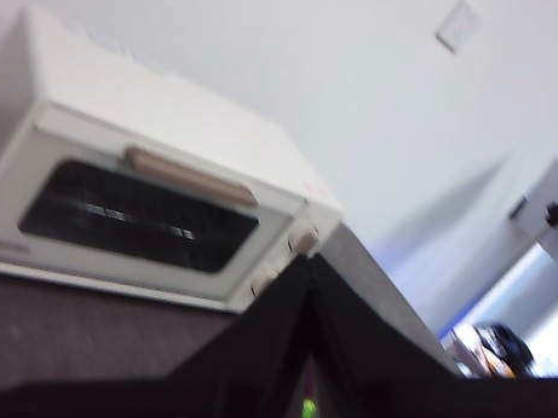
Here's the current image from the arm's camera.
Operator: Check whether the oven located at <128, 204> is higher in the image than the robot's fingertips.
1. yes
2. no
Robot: 1. yes
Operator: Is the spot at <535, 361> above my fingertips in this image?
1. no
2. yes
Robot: 1. no
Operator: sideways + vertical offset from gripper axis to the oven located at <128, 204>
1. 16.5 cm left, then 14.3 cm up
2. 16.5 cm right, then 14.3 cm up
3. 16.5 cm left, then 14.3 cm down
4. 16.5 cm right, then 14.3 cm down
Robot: 3. 16.5 cm left, then 14.3 cm down
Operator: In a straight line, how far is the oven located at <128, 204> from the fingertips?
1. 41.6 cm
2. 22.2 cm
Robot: 1. 41.6 cm
